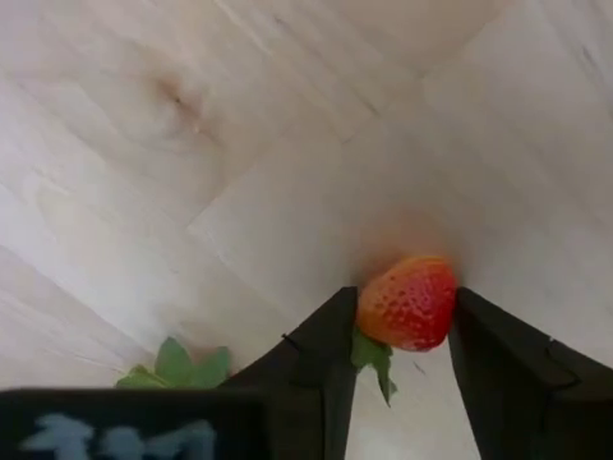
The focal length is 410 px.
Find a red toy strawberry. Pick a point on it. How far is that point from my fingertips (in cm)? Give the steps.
Where the fingertips would meet: pixel (401, 302), depth ≈ 10.9 cm
Red toy strawberry: pixel (409, 295), depth ≈ 9.5 cm
Forward = object depth - fingertip depth = 9.5 - 10.9 = -1.4 cm
Right of the fingertips ≈ 0.0 cm
Down from the fingertips ≈ -0.4 cm
Total distance = √(forward² + right² + down²) = √((-1.4)² + 0.0² + (-0.4)²) = 1.5 cm
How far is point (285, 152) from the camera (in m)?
0.092
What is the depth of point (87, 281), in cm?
11.8
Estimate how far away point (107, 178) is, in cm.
10.1
